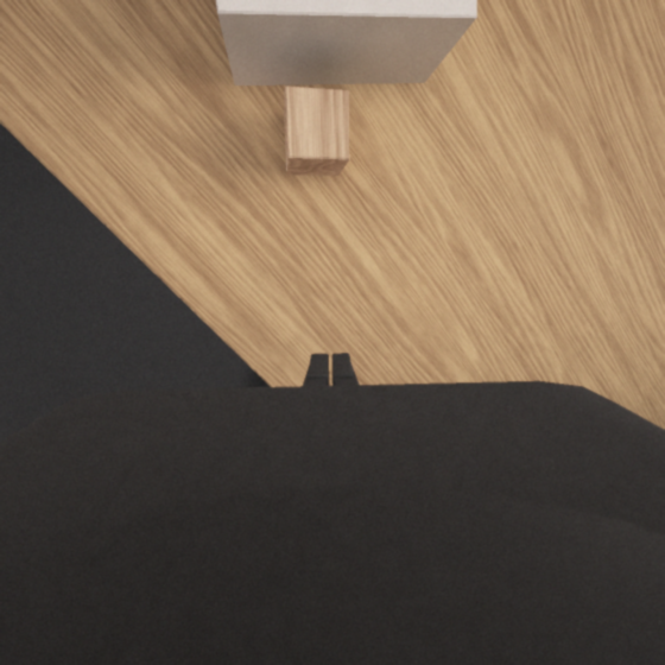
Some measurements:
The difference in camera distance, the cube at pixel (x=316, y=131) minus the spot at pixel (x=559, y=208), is -8.1 cm.
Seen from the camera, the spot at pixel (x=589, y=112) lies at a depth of 25.9 cm.
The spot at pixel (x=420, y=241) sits 25.8 cm from the camera.
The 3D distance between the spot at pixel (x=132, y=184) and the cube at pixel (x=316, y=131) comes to 13.3 cm.
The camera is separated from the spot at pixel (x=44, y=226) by 93.0 cm.
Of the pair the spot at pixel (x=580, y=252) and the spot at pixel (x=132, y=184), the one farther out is the spot at pixel (x=580, y=252).
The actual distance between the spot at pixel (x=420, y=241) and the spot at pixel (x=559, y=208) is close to 13.2 cm.
